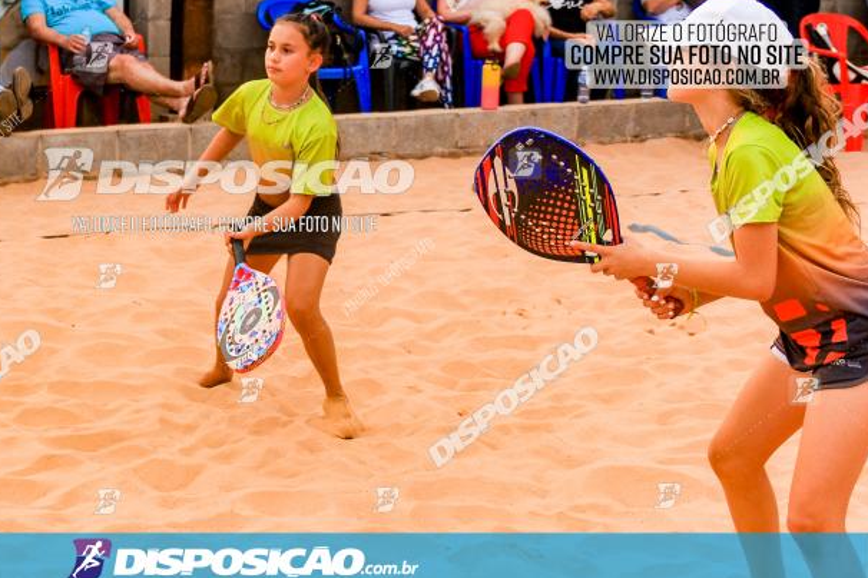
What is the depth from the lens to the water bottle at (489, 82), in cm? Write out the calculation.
Edge pixels: (492, 60), (489, 110)
Physical size across the view: about 35.6 cm
Size in the image = sqrt((492 - 489)^2 + (110 - 60)^2) = 50 px
Focal length: about 1550 px
Depth = focal length * physical size / size in the image = 1550 * 35.6 / 50 = 1103.6 cm
